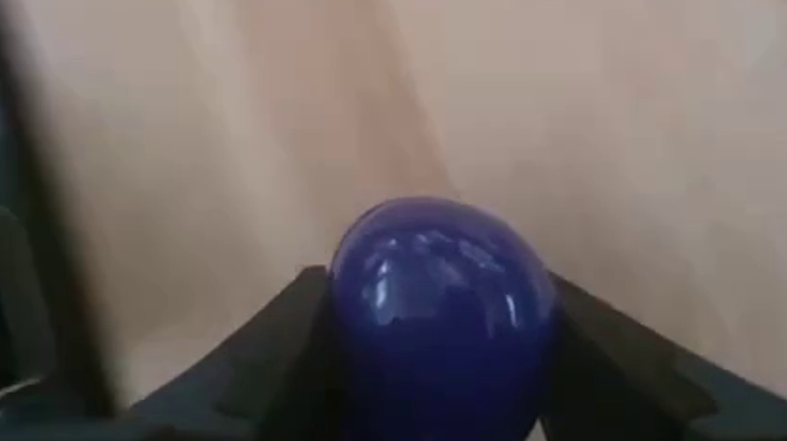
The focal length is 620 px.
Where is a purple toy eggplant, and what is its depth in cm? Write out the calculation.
Location: (438, 312)
Edge pixels: (339, 362), (547, 381)
Apparent span = sqrt((547 - 339)^2 + (381 - 362)^2) = 209 px
True span: about 2.8 cm
Depth = focal length * true span / apparent span = 620 * 2.8 / 209 = 8.3 cm
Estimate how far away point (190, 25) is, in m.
0.154
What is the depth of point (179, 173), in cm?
15.5
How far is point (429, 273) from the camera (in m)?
0.079
